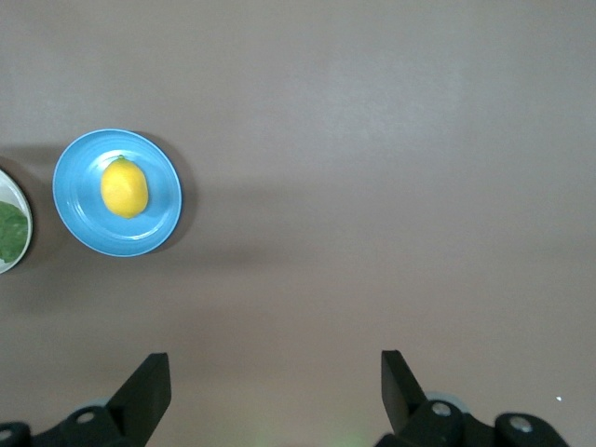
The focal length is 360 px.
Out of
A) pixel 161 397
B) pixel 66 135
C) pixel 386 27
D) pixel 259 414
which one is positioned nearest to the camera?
pixel 161 397

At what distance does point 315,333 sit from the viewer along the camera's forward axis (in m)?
0.617

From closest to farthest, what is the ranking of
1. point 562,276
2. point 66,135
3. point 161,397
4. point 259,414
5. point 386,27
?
point 161,397 → point 386,27 → point 66,135 → point 562,276 → point 259,414

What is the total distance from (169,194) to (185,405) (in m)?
0.386

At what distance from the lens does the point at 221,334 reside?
0.619m

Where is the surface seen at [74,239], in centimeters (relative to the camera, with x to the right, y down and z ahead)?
(-37.1, 2.4, 58.7)

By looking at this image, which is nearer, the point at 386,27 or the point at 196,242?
the point at 386,27

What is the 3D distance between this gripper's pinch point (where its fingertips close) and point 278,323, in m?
0.464

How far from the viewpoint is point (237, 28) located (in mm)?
519

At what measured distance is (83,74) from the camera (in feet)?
1.754

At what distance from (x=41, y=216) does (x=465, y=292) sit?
0.707m

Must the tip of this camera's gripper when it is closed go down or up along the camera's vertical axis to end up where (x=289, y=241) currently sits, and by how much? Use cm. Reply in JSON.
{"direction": "up", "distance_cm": 3.3}

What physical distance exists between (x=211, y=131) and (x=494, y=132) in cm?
43.0

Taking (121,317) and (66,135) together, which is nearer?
(66,135)

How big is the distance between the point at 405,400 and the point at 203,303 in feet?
1.760

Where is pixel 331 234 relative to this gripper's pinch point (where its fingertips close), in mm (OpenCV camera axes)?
(60, -45, 417)

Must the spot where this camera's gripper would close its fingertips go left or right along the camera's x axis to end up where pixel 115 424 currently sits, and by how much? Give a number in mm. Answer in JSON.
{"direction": "left", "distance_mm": 42}

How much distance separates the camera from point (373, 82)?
53.2 cm

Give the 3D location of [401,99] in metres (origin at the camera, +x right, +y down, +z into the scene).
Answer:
(0.152, -0.188, 0.536)

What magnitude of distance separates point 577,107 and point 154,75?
0.636 m

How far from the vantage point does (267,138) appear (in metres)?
0.551

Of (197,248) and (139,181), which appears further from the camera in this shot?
(197,248)

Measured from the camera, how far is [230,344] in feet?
2.042

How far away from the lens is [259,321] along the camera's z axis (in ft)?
2.012

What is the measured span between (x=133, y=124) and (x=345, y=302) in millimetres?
439

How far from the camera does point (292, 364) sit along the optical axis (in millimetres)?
629

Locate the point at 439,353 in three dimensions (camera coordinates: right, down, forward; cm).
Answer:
(24.1, 22.3, 62.2)
